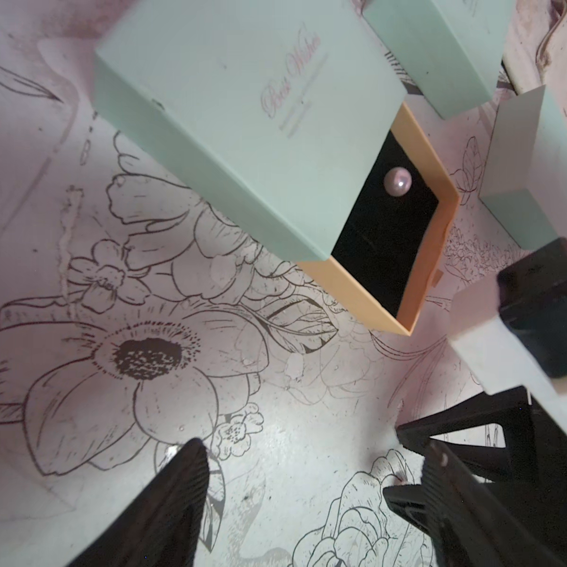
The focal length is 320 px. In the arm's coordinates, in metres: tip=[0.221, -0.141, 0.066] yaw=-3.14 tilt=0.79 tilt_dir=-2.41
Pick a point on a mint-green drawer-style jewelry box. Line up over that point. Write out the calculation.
Mint-green drawer-style jewelry box: at (252, 128)
Spot straight below the gripper: (236, 401)
Error right in the image ≈ -0.011 m, ignoring height (the point only appears right of the landing spot because of the viewpoint)
Error up in the image ≈ 0.098 m
Image right, in the arm's axes = (cos(yaw), sin(yaw)) = (cos(-3.14), sin(-3.14)) = (-1.000, -0.002)
Image up, in the arm's axes = (-sin(yaw), cos(yaw)) = (0.002, -1.000)
Move = error right · image right + error up · image up = -0.011 · (-1.000, -0.002) + 0.098 · (0.002, -1.000) = (0.011, -0.098) m
Goal = tip + move = (0.221, -0.141) + (0.011, -0.098) = (0.232, -0.239) m
Distance to move = √(0.011² + (-0.098)²) = 0.099 m
Lined up before moving (within 0.02 m)? 0.099 ≥ 0.02, so no
